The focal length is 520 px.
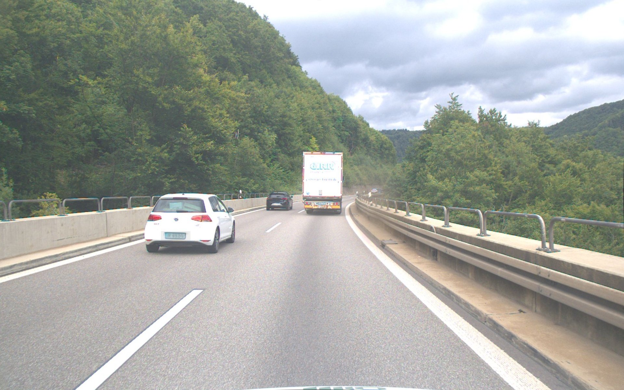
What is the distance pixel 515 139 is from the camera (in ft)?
234

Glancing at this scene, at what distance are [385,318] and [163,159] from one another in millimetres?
30821

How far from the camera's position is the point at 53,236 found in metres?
12.3

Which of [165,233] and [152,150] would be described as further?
[152,150]

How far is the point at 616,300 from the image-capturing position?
461 centimetres

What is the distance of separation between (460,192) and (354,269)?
43880 mm

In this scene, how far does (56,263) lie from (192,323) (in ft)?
20.5

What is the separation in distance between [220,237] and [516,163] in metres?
60.0

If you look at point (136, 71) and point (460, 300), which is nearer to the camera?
point (460, 300)

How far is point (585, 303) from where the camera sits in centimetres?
504

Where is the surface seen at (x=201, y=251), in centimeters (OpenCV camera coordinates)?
(-256, 127, 1166)

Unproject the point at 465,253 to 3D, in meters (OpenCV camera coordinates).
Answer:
(2.47, 0.98, 8.76)

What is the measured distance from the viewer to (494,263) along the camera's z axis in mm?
7498

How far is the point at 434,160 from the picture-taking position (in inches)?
2856

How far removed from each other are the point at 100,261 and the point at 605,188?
187 ft

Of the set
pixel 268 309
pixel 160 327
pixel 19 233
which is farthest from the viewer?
pixel 19 233

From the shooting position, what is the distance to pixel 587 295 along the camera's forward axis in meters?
5.06

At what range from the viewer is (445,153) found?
71023mm

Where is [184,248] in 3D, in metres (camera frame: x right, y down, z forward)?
(-2.90, 1.17, 11.43)

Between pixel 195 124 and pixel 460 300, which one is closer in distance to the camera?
pixel 460 300

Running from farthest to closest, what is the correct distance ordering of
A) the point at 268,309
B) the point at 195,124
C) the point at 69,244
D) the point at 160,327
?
the point at 195,124 → the point at 69,244 → the point at 268,309 → the point at 160,327

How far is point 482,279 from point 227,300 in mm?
4032

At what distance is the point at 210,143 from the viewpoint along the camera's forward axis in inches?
1439
